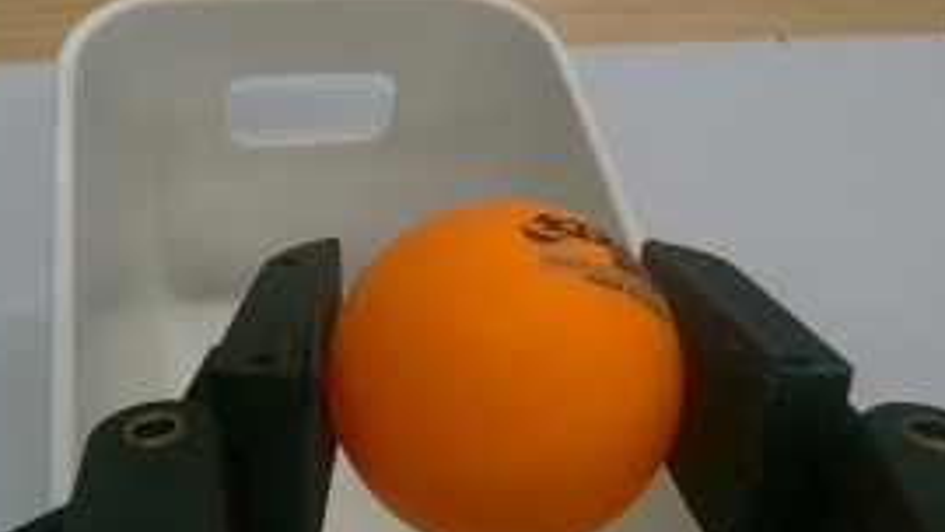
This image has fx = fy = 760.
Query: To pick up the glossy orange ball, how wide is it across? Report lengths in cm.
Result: 4.0 cm
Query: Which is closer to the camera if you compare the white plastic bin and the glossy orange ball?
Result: the glossy orange ball
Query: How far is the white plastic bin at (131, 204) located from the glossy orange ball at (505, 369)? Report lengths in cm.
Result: 12.9 cm
